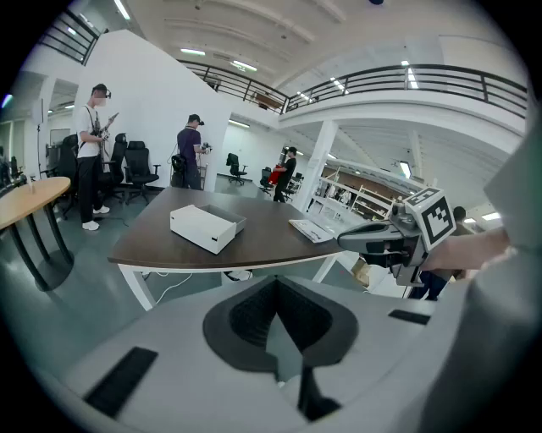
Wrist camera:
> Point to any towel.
Not in view.
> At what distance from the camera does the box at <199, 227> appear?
0.43 m.
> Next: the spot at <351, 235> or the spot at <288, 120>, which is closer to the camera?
The spot at <351, 235>.
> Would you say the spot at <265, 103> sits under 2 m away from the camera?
Nope.
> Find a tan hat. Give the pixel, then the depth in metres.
Not in view.
